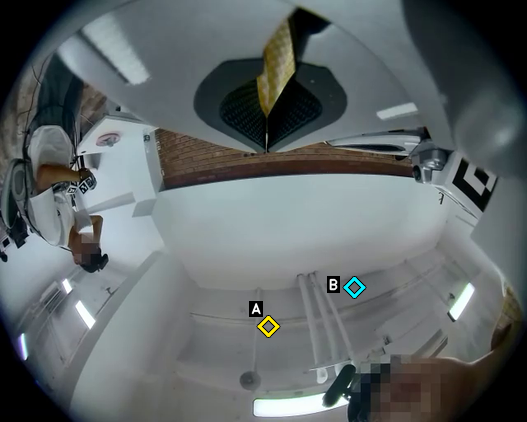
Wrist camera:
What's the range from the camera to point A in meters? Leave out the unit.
1.32
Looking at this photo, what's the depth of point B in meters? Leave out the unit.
1.51
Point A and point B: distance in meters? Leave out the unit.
1.43
